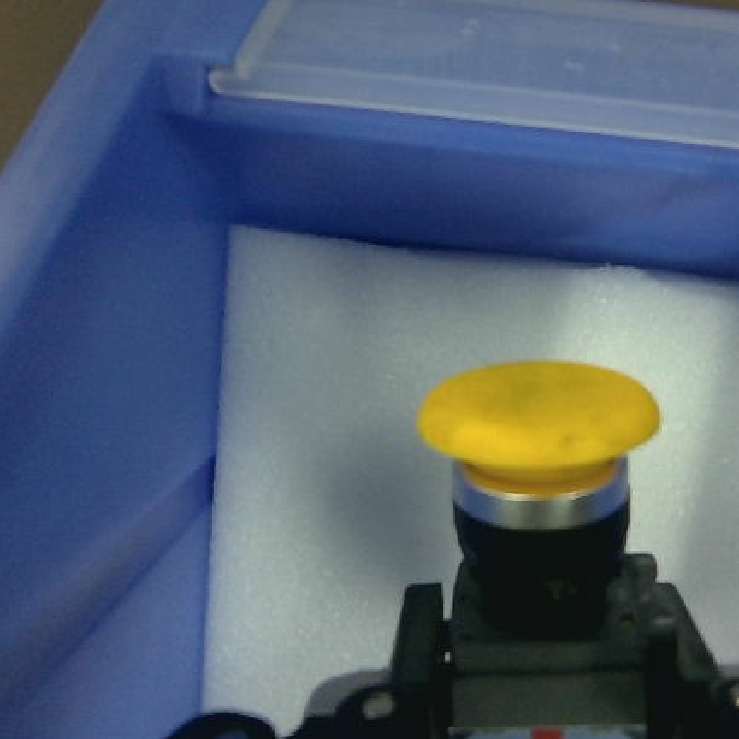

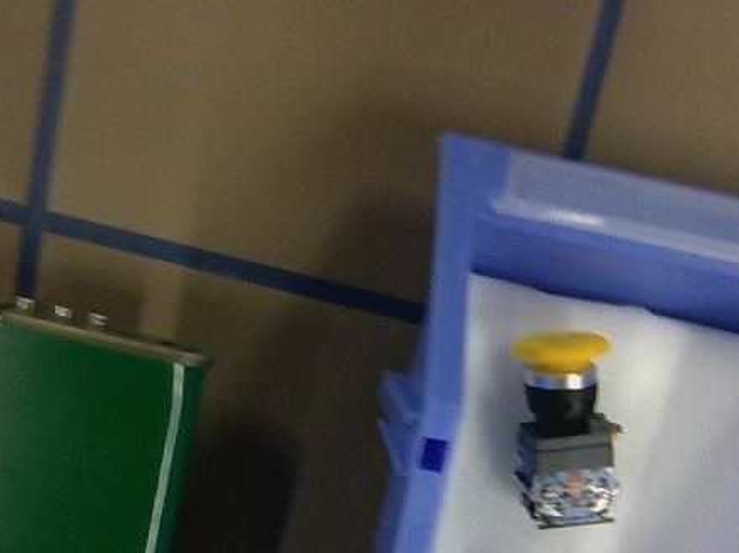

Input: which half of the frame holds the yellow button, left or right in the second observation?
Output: right
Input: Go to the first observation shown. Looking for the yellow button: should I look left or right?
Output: right
